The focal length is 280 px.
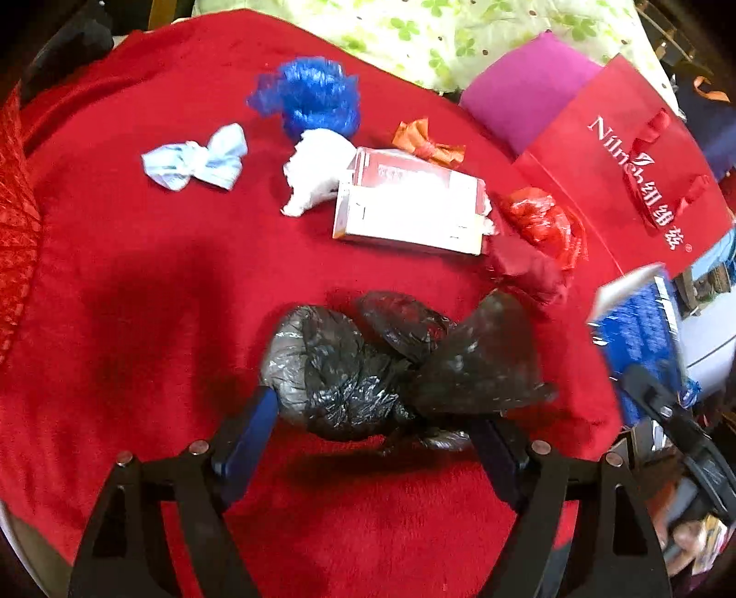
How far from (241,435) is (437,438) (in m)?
0.08

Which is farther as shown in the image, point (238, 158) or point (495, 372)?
point (238, 158)

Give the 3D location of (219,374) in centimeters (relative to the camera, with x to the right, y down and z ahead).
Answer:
(-7.1, 2.8, 12.0)

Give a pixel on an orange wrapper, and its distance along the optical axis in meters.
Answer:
[423, 142], 0.220 meters

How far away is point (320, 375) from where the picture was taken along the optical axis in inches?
4.23

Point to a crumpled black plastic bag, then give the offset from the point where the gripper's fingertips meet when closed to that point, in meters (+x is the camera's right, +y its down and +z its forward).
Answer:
(349,368), offset (-0.007, -0.014, -0.019)

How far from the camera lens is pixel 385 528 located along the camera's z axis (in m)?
0.10

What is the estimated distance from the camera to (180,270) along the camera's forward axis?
131mm

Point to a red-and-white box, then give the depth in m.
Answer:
[410, 211], 0.140 m

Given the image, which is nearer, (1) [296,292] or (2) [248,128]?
(1) [296,292]

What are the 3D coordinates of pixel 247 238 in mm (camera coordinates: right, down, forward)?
(-73, -47, 155)

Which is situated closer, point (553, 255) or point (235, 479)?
point (235, 479)

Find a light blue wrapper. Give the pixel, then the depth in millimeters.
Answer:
(198, 158), 152 millimeters

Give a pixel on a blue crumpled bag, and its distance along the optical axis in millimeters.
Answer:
[312,97], 156 millimeters

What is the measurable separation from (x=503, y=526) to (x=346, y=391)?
128mm

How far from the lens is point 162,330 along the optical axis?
0.12 m

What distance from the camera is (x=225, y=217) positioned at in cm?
15.6

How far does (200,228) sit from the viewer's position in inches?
5.75

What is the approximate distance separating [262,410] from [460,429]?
0.249ft

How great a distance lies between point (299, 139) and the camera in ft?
0.65

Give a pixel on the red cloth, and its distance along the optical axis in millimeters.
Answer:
[138, 322], 112 millimeters

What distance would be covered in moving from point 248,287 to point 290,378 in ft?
0.21

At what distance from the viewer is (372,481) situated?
117 millimetres
